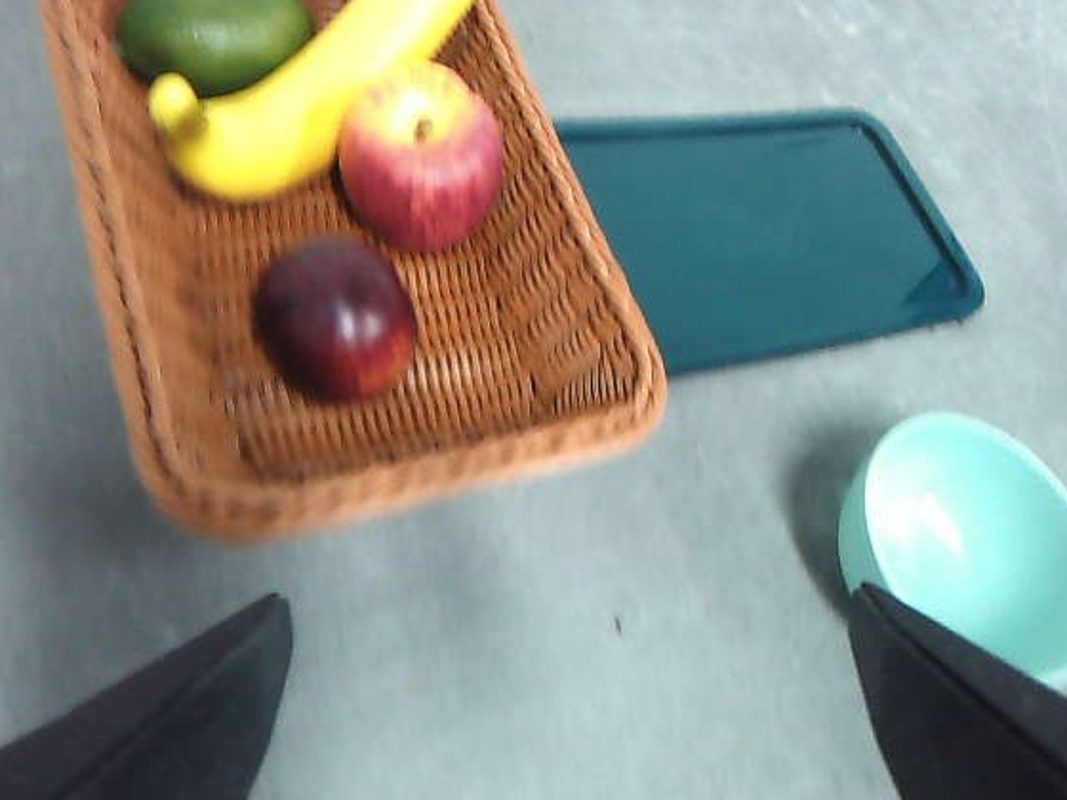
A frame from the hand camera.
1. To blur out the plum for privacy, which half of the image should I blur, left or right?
Left.
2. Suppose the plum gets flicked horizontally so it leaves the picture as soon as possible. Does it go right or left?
Left.
